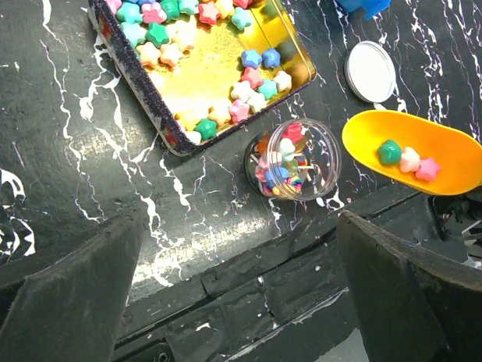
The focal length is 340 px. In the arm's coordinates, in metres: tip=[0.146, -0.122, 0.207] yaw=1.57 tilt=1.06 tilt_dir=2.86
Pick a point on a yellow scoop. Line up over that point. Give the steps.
Yellow scoop: at (469, 168)
Going straight down, the gripper lands at: (150, 218)
Offset right in the image ~ 0.236 m
Offset up in the image ~ 0.043 m
Image right, in the arm's axes = (cos(yaw), sin(yaw)) = (cos(1.57), sin(1.57)) = (0.001, 1.000)
Image up, in the arm's axes = (-sin(yaw), cos(yaw)) = (-1.000, 0.001)
Move = offset right * image right + offset up * image up = 0.236 * (0.001, 1.000) + 0.043 * (-1.000, 0.001) = (-0.043, 0.236) m
Goal = tip + move = (0.146, -0.122) + (-0.043, 0.236) = (0.103, 0.114) m
Distance to move = sqrt((-0.043)**2 + 0.236**2) = 0.240 m
Lined up before the move (within 0.02 m)? 0.240 >= 0.02, so no
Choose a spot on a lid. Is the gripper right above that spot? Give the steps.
Lid: at (370, 67)
Going straight down, the gripper lands at: (150, 218)
Offset right in the image ~ 0.290 m
Offset up in the image ~ 0.209 m
Image right, in the arm's axes = (cos(yaw), sin(yaw)) = (cos(1.57), sin(1.57)) = (0.001, 1.000)
Image up, in the arm's axes = (-sin(yaw), cos(yaw)) = (-1.000, 0.001)
Move = offset right * image right + offset up * image up = 0.290 * (0.001, 1.000) + 0.209 * (-1.000, 0.001) = (-0.209, 0.290) m
Goal = tip + move = (0.146, -0.122) + (-0.209, 0.290) = (-0.063, 0.168) m
Distance to move = sqrt((-0.209)**2 + 0.290**2) = 0.357 m
Lined up (within 0.02 m)? 0.357 >= 0.02, so no
